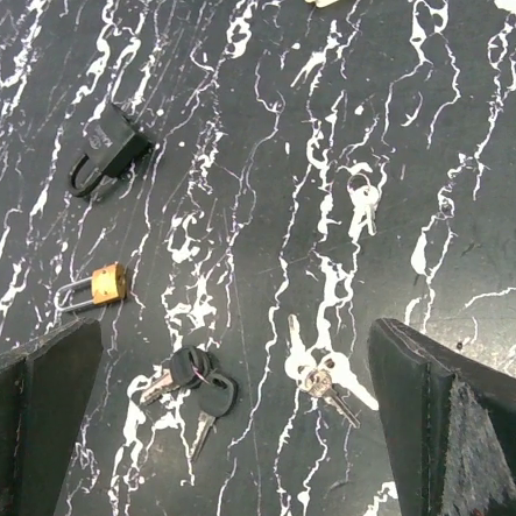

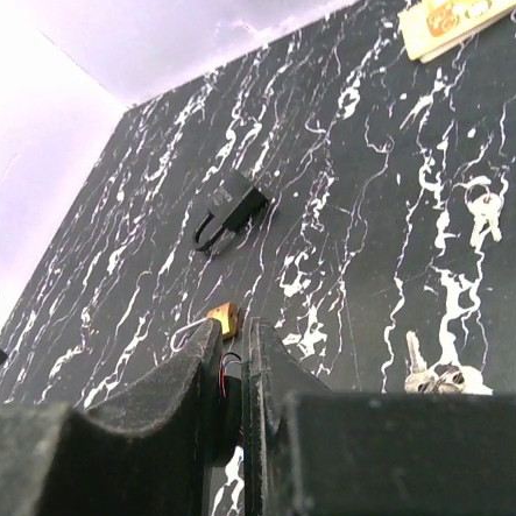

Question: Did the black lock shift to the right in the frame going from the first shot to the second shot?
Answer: yes

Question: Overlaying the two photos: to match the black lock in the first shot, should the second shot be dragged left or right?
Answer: left

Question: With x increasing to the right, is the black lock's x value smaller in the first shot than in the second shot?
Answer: yes

